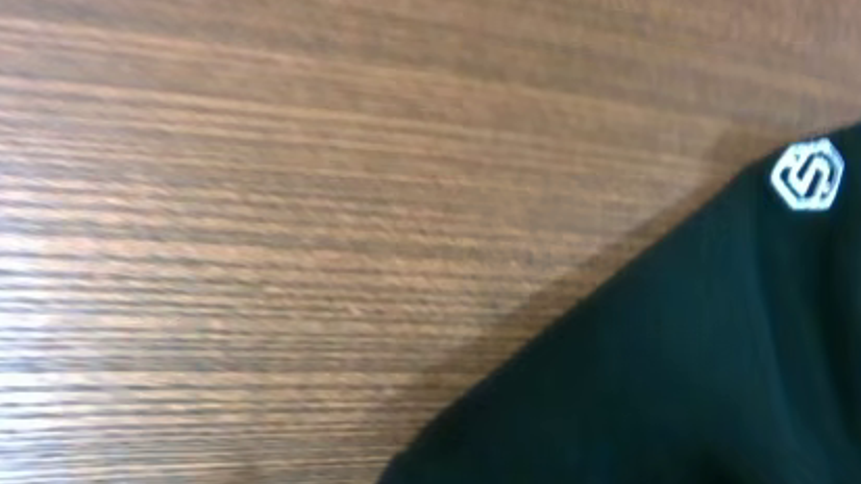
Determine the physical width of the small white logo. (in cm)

To grasp the small white logo, the gripper must open about 2.0 centimeters.

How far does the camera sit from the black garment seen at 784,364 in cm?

Seen from the camera, the black garment seen at 784,364 lies at a depth of 17.8 centimeters.

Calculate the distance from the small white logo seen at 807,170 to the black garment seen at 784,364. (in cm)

In the real scene, the small white logo seen at 807,170 and the black garment seen at 784,364 are separated by 5.4 centimeters, point to point.

